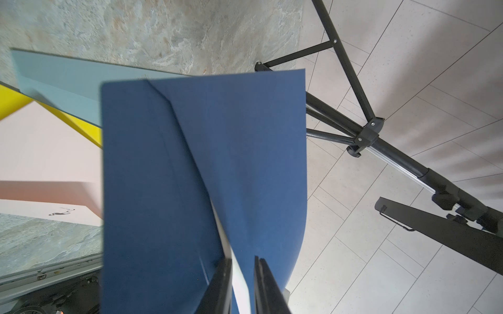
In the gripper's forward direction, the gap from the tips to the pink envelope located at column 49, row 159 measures 11.9 cm.
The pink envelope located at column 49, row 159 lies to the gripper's left.
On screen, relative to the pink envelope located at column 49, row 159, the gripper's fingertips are lower.
